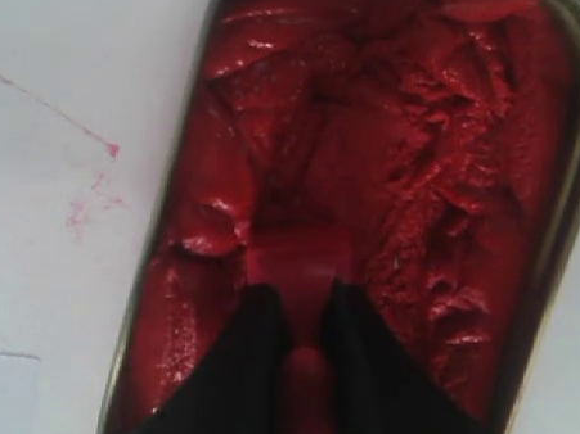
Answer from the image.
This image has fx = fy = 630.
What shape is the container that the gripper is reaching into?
rectangular with rounded corners
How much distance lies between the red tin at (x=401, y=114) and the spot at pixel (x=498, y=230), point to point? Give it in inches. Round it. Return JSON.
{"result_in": 1}
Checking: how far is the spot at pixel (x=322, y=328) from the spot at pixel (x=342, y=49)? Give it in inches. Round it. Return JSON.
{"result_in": 2}
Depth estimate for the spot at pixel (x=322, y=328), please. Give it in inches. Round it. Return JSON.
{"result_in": 4}
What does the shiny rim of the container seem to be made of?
metal
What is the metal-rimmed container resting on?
a white surface
